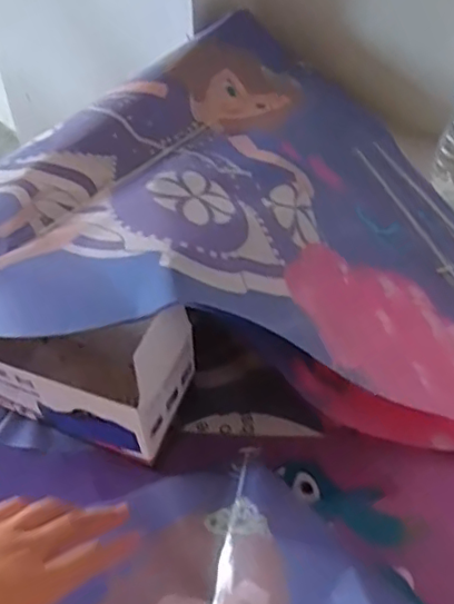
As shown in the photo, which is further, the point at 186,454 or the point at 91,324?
the point at 186,454

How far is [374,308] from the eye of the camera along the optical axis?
20.41 inches

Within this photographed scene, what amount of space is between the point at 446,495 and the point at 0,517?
31.2 cm

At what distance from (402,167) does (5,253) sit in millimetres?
432

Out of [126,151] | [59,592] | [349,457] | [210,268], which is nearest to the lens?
[59,592]

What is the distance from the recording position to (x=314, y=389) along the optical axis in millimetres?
486

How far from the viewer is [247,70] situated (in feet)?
2.286

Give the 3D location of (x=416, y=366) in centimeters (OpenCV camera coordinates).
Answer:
(14.9, 5.0, 50.1)

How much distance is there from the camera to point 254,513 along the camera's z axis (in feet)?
1.521

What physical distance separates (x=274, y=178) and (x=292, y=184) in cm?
1.7

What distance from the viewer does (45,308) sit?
42.9 centimetres

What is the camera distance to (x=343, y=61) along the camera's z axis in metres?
0.770

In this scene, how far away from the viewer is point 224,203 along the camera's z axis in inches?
20.59

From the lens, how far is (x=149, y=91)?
0.617 meters

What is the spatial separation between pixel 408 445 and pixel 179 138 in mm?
346

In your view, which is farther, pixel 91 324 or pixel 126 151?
pixel 126 151

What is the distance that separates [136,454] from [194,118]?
339 mm

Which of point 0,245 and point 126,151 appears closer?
point 0,245

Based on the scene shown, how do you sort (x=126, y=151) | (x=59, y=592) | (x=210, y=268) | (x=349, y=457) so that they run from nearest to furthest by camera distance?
(x=59, y=592)
(x=210, y=268)
(x=349, y=457)
(x=126, y=151)

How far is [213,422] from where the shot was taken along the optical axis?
530mm

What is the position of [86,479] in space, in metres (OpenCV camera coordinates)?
(-0.107, 0.135, 0.494)

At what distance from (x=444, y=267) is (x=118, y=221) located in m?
0.302

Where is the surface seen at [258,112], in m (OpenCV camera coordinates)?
(0.033, -0.196, 0.657)
